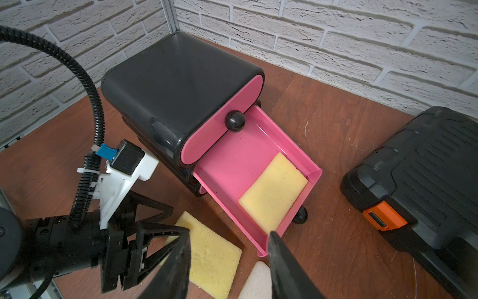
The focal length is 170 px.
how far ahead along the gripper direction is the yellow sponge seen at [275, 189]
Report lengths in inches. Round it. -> 7
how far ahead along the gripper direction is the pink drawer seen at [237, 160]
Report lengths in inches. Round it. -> 8
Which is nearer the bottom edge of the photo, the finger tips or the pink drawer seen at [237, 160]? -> the finger tips
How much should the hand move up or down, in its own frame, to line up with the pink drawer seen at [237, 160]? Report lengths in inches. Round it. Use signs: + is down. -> 3
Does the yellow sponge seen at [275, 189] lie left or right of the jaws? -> right
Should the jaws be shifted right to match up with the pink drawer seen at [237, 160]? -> yes
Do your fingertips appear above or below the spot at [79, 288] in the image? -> above
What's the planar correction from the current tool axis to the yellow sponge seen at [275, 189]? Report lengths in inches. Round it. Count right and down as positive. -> (3, 4)
